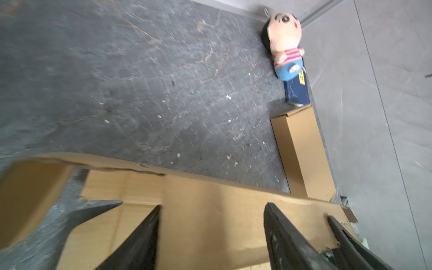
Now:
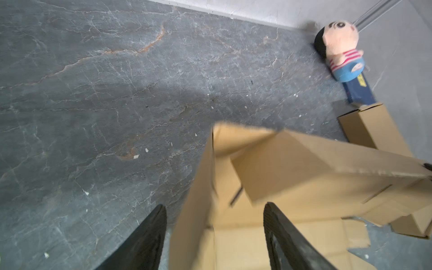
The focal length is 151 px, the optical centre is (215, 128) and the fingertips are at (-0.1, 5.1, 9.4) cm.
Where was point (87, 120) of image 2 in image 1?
out of view
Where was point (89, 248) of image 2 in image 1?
out of view
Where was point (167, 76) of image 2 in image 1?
[24, 79]
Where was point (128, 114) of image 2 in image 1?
out of view
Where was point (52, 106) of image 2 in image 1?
out of view
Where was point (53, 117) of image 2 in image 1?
out of view
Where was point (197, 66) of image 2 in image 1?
[85, 62]
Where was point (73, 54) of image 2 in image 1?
out of view
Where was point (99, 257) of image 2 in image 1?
out of view
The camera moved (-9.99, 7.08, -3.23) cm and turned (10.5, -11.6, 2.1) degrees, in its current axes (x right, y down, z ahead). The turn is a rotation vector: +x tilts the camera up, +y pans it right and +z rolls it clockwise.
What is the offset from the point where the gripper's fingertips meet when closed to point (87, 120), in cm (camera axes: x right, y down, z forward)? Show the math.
In image 1: out of view, so can't triangulate
Depth ≈ 18.7 cm
Right of the camera = (x - centre x) * depth / focal length = (87 - 215) * 18.7 / 151 = -15.9 cm
Down from the camera = (y - centre y) * depth / focal length = (120 - 128) * 18.7 / 151 = -1.0 cm
From the fingertips = (right, down, depth) - fingertips = (-15.9, -1.0, 18.7) - (-0.1, 5.1, 9.4) = (-15.8, -6.1, 9.3) cm
Between the fingers? no
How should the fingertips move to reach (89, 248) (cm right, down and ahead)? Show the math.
In image 1: out of view, so can't triangulate
Depth ≈ 15.3 cm
Right of the camera ≈ -12.7 cm
Down from the camera ≈ 11.4 cm
From the fingertips = (right, down, depth) - fingertips = (-12.7, 11.4, 15.3) - (-0.1, 5.1, 9.4) = (-12.6, 6.3, 5.9) cm
Between the fingers? no
